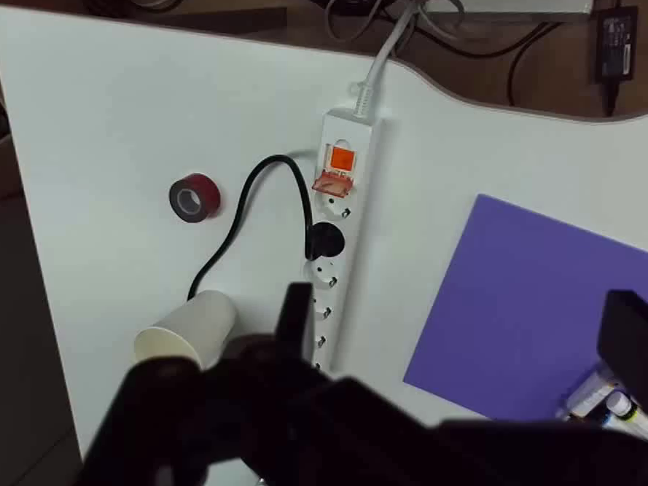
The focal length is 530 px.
Q1. How far back from the lens is the placemat at (518, 293)? Measure in metres.
A1. 0.540

Q2. Give me the range from the camera to the surface at (154, 207). Measure in metres.
A2. 0.653

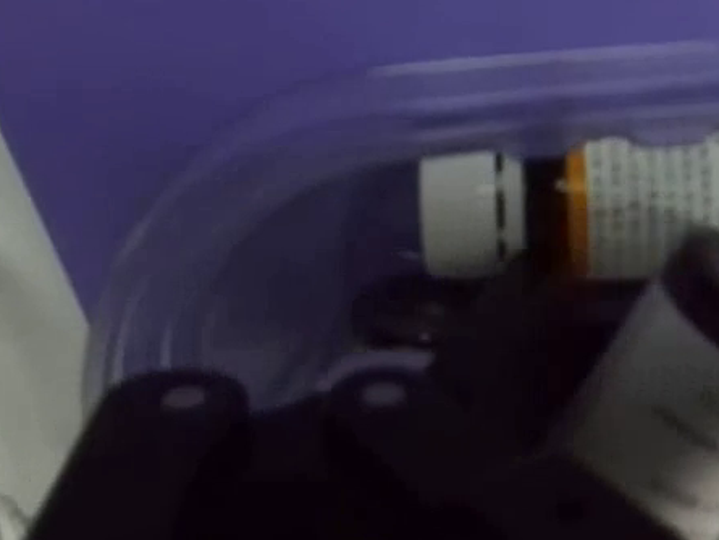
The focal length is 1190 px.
Q3. How far back from the lens is the tilted bottle at (692, 403)? Measure in metres.
A3. 0.134

Q4. Give me the range from the camera to the surface at (714, 267). Measure in metres.
A4. 0.136

